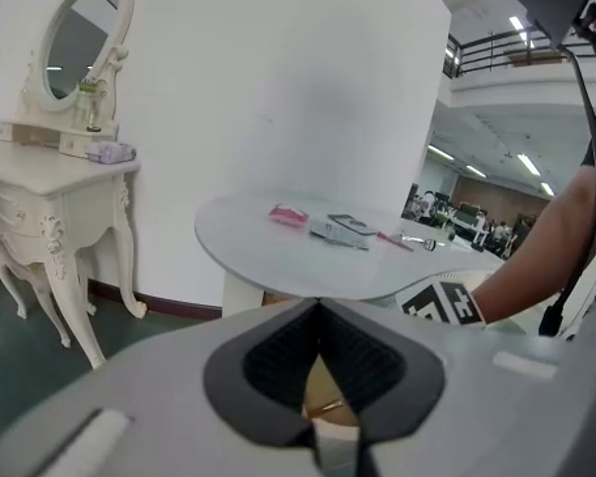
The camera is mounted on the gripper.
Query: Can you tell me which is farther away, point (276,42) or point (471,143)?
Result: point (471,143)
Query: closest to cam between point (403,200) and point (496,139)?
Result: point (403,200)
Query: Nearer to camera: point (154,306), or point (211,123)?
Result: point (211,123)
